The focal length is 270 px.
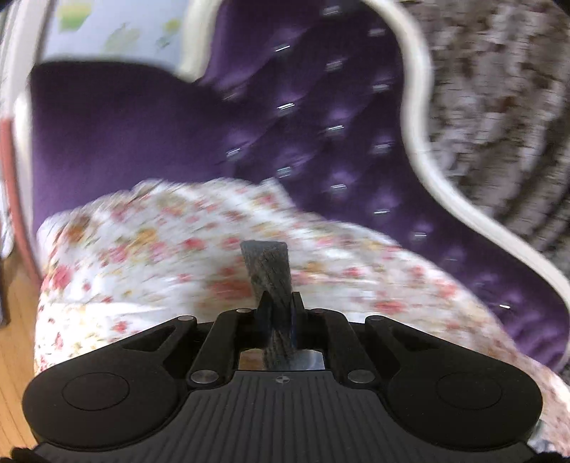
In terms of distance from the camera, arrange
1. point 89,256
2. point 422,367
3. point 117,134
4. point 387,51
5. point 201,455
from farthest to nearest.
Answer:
point 387,51 > point 117,134 > point 89,256 > point 422,367 > point 201,455

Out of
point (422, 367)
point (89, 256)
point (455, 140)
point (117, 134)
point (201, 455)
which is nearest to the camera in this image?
point (201, 455)

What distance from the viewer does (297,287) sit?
316 millimetres

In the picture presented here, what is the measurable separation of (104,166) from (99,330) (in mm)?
209

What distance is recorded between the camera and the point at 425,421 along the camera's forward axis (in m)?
0.040

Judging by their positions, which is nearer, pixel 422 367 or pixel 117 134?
pixel 422 367

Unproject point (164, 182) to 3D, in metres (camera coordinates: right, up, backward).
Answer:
(-0.176, 0.084, -0.366)

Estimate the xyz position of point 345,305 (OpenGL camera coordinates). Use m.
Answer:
(0.082, -0.085, -0.324)

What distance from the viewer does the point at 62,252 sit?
21.2 cm

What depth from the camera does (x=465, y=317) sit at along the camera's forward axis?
41.1cm

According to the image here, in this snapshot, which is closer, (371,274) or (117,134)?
(117,134)

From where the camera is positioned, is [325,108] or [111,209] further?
[325,108]

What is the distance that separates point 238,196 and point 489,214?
0.524 metres

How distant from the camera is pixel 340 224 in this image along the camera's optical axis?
1.692ft

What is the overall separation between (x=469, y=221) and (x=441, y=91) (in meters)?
0.276

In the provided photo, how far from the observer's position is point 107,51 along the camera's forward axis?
1.064ft

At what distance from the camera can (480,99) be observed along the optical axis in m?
0.358

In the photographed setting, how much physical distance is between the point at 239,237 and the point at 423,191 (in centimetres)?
38.0

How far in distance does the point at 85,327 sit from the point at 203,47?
44.0 cm

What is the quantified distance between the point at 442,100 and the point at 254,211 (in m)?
0.437

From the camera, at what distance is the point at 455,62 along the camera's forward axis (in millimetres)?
362

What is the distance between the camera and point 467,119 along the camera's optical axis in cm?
39.5

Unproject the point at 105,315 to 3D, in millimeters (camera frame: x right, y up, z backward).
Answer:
(-160, -70, -196)
